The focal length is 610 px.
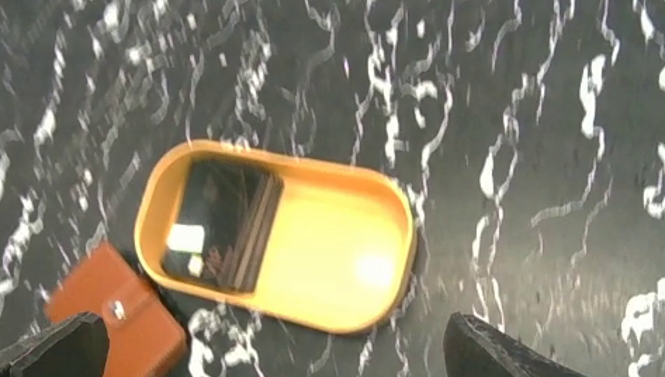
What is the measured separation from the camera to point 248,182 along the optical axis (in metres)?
0.425

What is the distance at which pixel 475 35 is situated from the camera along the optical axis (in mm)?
444

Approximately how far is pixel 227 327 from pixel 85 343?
1.013 feet

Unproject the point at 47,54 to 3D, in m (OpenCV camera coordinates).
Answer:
(-0.254, -0.119, 0.544)

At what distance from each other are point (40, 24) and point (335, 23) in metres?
0.279

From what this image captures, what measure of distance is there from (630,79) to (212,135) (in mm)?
294

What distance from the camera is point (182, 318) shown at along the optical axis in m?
0.441

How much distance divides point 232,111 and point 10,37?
9.75 inches

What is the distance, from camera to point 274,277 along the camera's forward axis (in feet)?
1.391

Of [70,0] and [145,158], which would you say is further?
[70,0]

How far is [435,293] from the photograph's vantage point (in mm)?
401

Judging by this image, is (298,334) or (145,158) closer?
(298,334)

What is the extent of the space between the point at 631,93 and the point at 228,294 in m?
0.295

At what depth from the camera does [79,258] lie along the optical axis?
478 millimetres

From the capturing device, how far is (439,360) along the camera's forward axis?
38.8cm

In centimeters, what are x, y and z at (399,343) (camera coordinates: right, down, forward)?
(4.4, 10.3, 39.7)

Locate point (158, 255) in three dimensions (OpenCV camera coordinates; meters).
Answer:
(-0.125, 0.048, 0.429)

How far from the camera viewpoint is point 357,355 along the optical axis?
0.402m

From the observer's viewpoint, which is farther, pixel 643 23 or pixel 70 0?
pixel 70 0

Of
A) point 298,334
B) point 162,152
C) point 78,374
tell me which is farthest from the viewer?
point 162,152

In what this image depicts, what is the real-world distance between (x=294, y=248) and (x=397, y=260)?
73 mm

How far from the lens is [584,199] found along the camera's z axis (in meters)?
0.395

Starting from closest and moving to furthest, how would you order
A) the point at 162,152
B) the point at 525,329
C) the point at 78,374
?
1. the point at 78,374
2. the point at 525,329
3. the point at 162,152
